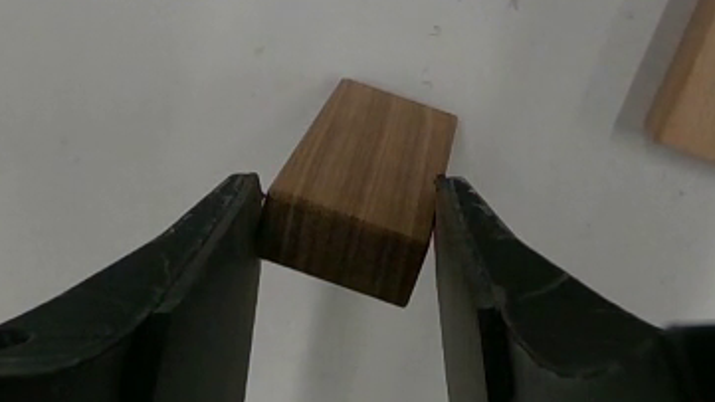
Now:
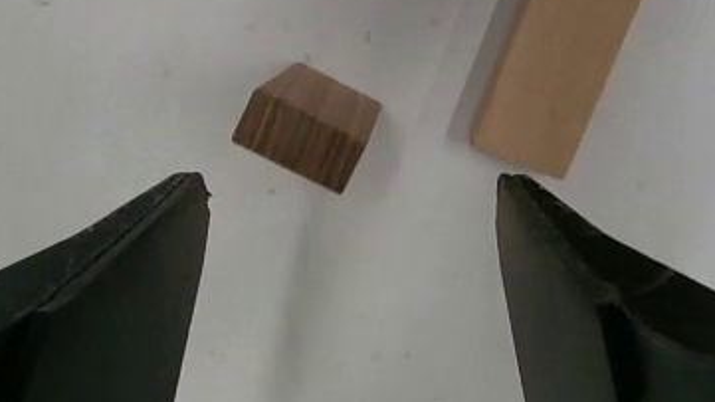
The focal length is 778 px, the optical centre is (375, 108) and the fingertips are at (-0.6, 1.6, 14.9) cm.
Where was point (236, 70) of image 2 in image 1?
[344, 47]
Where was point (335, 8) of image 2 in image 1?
out of view
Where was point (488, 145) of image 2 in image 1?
[677, 141]
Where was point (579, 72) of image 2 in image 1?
out of view
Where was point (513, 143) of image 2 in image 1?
[712, 139]
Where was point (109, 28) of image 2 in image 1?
out of view
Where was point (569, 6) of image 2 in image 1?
out of view
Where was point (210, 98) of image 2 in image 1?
[311, 81]
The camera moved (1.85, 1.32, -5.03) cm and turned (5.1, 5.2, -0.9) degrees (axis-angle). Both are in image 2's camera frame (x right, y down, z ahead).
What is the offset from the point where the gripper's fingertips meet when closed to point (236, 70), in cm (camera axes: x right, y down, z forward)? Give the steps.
Match in image 1: (344, 47)
Lens distortion: small
Corrected for the turn = (344, 47) rotated by (-5.1, -5.2, 0.9) degrees = (273, 115)
Shift in y = 115 - 70 = 45 px
Pixels from centre = 115 - 108 = 7 px
Depth = (focal length * move down - pixels from centre * move ahead) / shift = (778 * 1.32 - 7 * (-5.03)) / 45 = (1026.96 - (-35.21)) / 45 = 1062.17 / 45 = 23.6 cm
Right of the camera = (x - centre x) * depth / focal length = (236 - 375) * 23.6 / 778 = -4.2 cm
Down from the camera = (y - centre y) * depth / focal length = (70 - 108) * 23.6 / 778 = -1.2 cm
Offset = (right, down, depth) - fingertips = (-4.2, -1.2, 23.6) - (-0.6, 1.6, 14.9) = (-3.6, -2.8, 8.7) cm
Between the fingers? no
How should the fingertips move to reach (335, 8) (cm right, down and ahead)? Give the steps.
Match in image 1: out of view, so can't triangulate
Depth by eye ~ 23.5 cm
Right of the camera = (x - centre x) * depth / focal length = (335 - 375) * 23.5 / 778 = -1.2 cm
Down from the camera = (y - centre y) * depth / focal length = (8 - 108) * 23.5 / 778 = -3.0 cm
Offset = (right, down, depth) - fingertips = (-1.2, -3.0, 23.5) - (-0.6, 1.6, 14.9) = (-0.6, -4.6, 8.6) cm
Between the fingers? no
